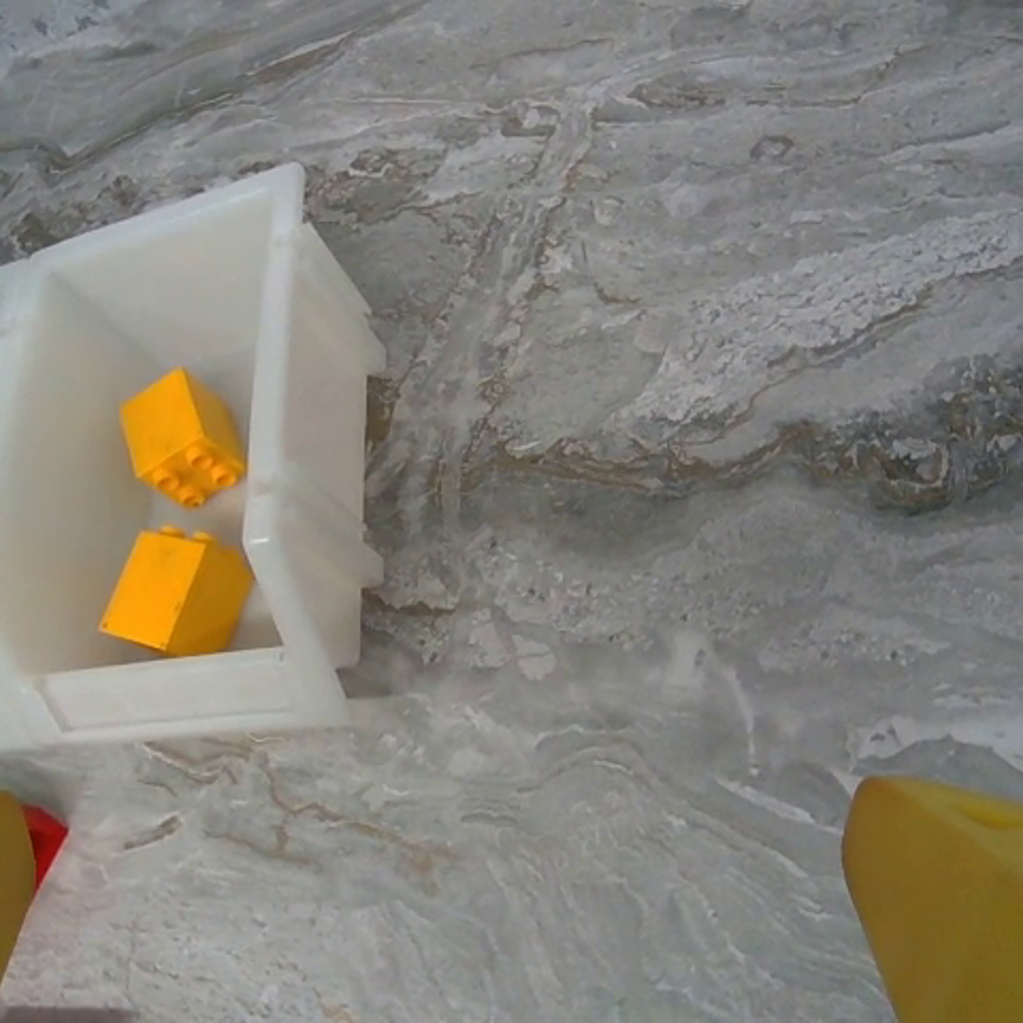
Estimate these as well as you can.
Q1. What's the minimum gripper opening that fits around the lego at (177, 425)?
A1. 4.3 centimeters.

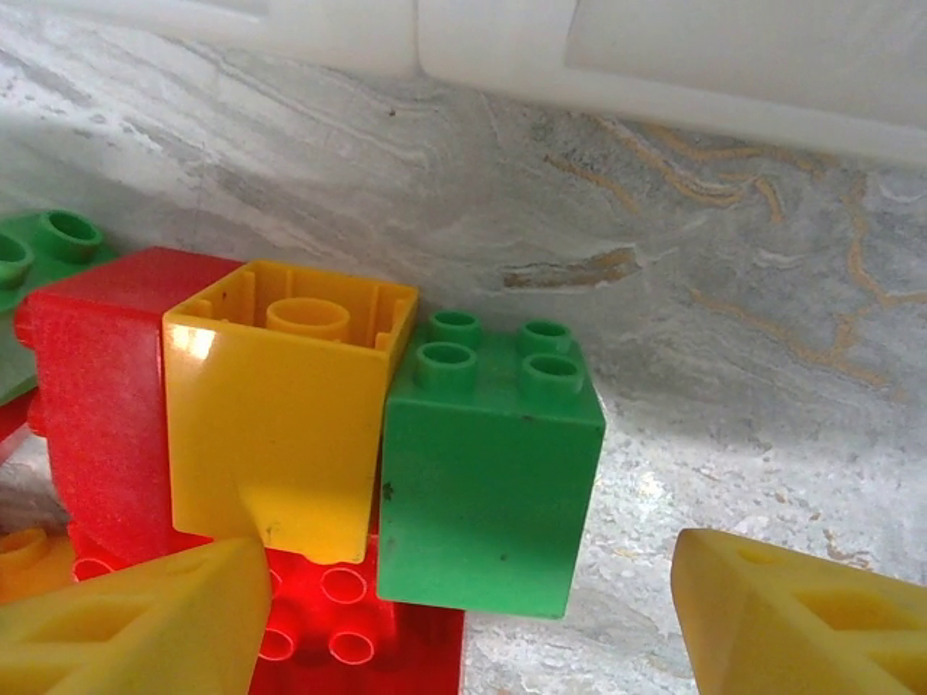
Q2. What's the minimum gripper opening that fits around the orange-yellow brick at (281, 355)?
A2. 3.2 centimeters.

